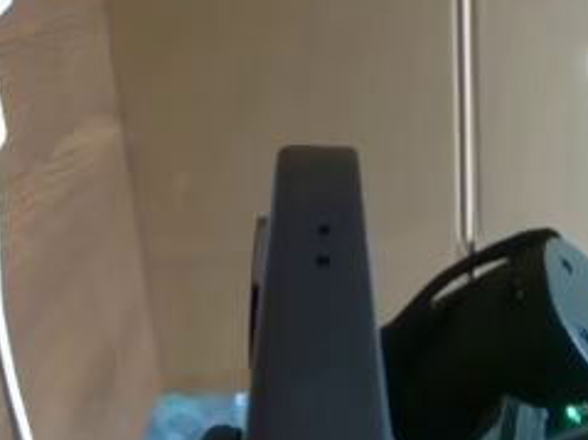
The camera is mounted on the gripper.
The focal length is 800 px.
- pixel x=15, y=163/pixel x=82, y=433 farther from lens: Pixel x=82, y=433
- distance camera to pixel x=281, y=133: 102cm
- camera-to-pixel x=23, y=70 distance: 73cm
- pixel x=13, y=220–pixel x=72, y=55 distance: 24cm
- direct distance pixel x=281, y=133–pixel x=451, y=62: 23cm
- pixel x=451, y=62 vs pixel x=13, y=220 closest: Pixel x=13, y=220
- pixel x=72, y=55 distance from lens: 86cm
